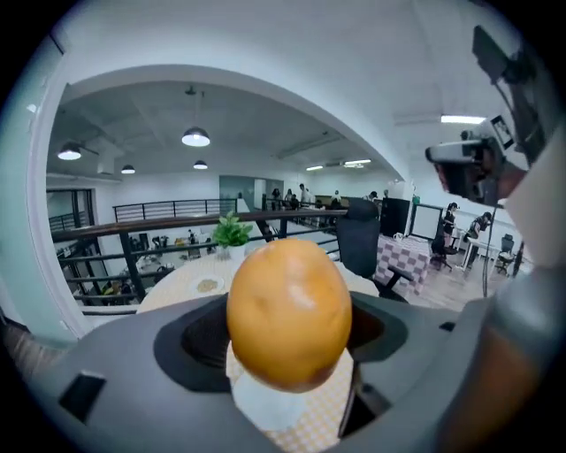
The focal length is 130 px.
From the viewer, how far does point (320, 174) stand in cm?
727.3

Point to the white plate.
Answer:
(266,411)

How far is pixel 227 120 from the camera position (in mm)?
3300

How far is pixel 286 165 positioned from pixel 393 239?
7.058 meters

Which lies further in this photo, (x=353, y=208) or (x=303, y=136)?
(x=303, y=136)

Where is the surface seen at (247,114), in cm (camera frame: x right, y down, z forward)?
(-104.8, -323.2, 307.3)

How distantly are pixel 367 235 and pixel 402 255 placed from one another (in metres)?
0.512

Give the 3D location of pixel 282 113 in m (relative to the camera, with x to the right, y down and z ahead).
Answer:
(-0.036, -3.179, 3.061)

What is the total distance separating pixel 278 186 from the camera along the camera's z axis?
7.344 m

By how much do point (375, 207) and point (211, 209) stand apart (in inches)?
264.87

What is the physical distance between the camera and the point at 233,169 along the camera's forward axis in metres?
5.838

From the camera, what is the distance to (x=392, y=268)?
90.7 cm

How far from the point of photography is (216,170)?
5452 mm

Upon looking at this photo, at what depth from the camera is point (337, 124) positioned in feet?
4.641

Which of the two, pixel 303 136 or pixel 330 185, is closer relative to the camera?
pixel 303 136

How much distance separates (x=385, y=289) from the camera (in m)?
0.882

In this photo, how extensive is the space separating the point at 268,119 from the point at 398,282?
475.2 centimetres

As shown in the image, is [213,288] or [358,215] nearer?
[213,288]
